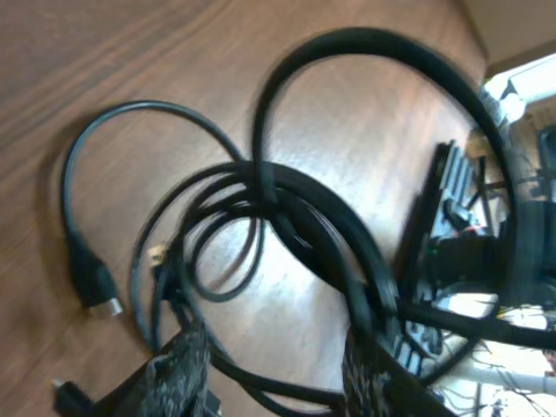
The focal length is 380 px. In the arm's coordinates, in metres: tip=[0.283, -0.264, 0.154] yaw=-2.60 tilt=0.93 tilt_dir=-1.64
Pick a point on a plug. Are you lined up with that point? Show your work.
Plug: pixel (93, 282)
Going straight down, the gripper lands at: (110, 320)
Error right in the image ≈ -0.014 m
Error up in the image ≈ 0.021 m
Image right, in the arm's axes = (cos(yaw), sin(yaw)) = (cos(-2.60), sin(-2.60)) = (-0.857, -0.516)
Image up, in the arm's axes = (-sin(yaw), cos(yaw)) = (0.516, -0.857)
Move = error right · image right + error up · image up = -0.014 · (-0.857, -0.516) + 0.021 · (0.516, -0.857) = (0.023, -0.011) m
New position = tip + move = (0.283, -0.264) + (0.023, -0.011) = (0.306, -0.275) m
Distance to move = √(0.023² + (-0.011)²) = 0.025 m
Lined up (within 0.02 m)? 0.025 ≥ 0.02, so no
